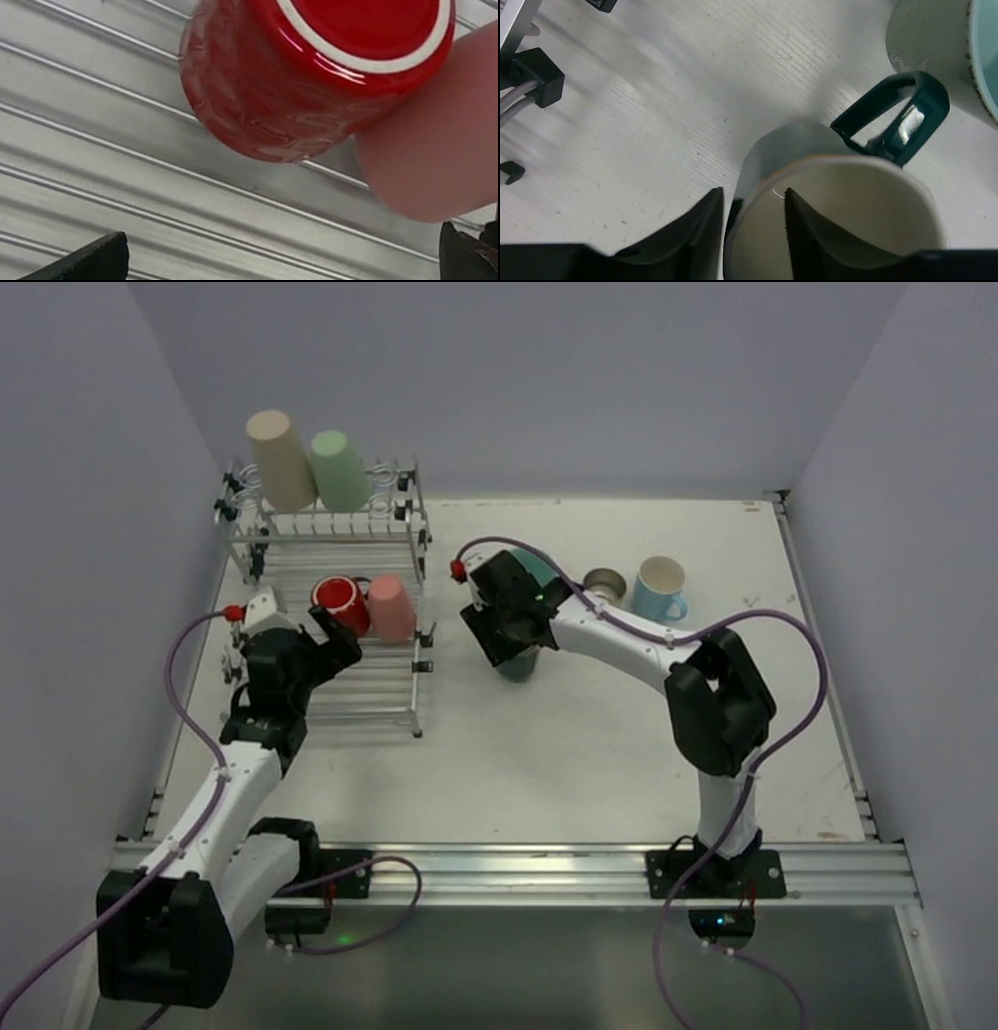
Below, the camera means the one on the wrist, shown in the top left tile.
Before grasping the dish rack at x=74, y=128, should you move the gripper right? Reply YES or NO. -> NO
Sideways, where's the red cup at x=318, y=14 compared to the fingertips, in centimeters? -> 1.1 right
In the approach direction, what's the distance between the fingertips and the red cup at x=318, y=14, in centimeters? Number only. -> 6.5
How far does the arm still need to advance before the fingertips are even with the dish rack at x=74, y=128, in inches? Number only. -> 4.2
